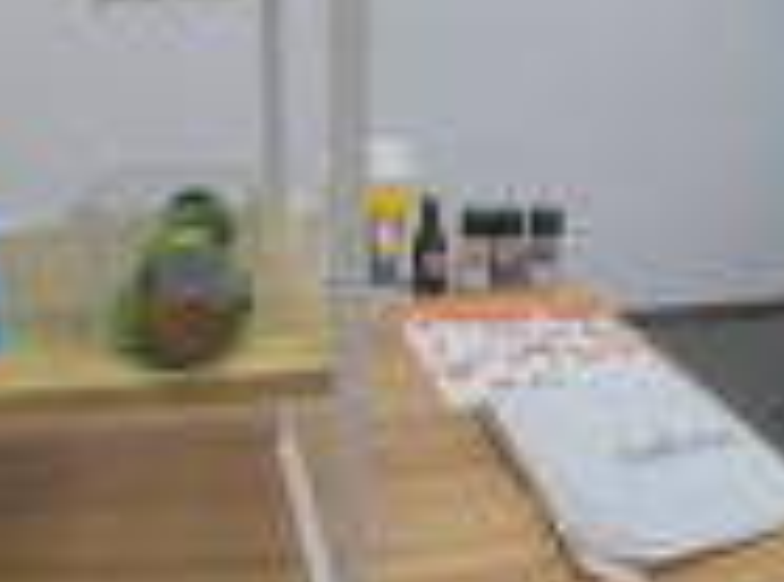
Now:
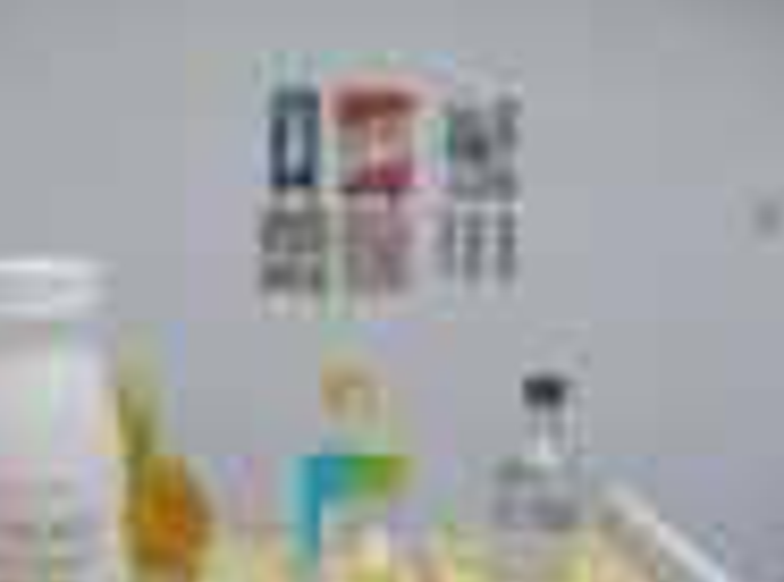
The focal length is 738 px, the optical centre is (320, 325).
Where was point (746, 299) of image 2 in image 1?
[604, 9]
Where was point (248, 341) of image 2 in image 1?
[87, 54]
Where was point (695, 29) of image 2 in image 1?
out of view
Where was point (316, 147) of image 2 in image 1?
out of view
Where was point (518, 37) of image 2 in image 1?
out of view
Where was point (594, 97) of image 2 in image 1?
out of view
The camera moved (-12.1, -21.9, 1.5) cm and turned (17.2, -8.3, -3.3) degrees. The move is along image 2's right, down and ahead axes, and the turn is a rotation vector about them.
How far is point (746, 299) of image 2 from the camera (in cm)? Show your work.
Same point in image 1: (604, 9)
Lens distortion: too large to triangulate
Depth: about 203.6 cm
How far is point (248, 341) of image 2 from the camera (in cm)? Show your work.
Same point in image 1: (87, 54)
Lens distortion: too large to triangulate
Depth: about 202.8 cm
